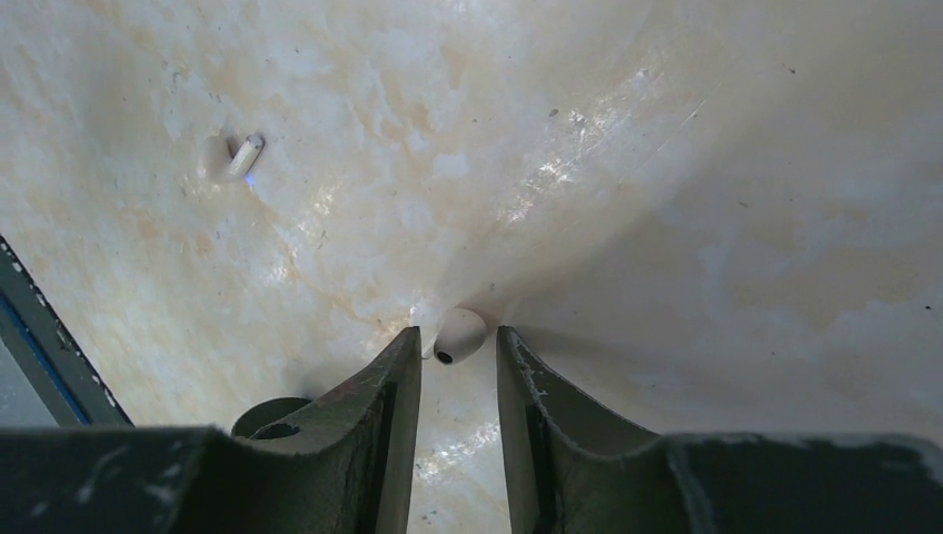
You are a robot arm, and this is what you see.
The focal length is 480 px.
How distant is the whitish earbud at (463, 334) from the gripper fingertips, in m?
0.005 m
